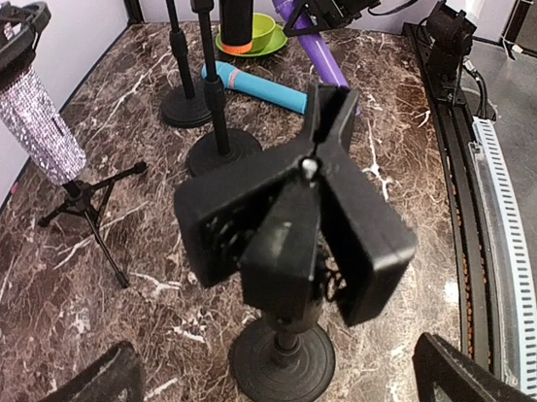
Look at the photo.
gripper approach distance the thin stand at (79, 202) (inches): 10.0
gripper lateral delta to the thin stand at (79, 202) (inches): 9.4 to the left
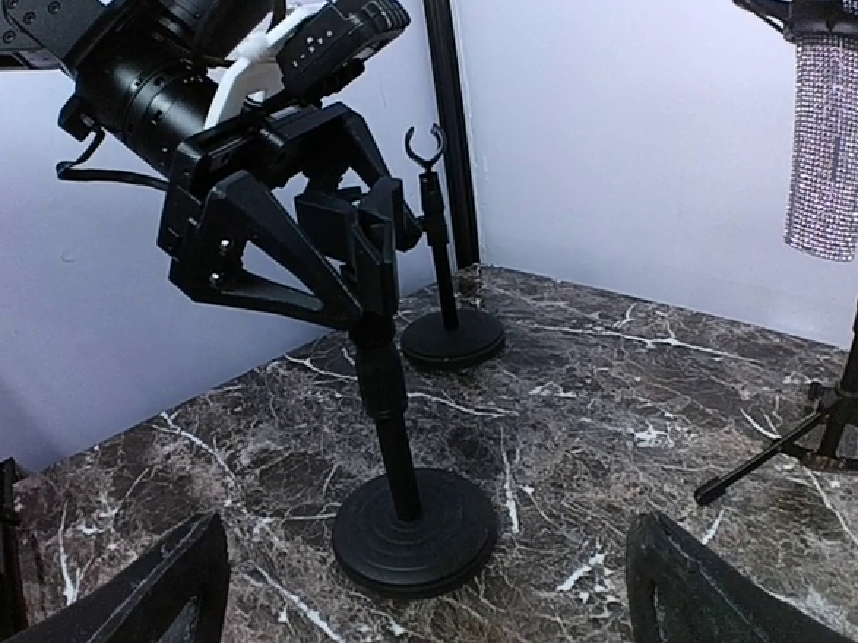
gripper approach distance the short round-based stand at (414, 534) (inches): 5.2
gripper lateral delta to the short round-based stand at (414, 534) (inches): 0.3 to the left
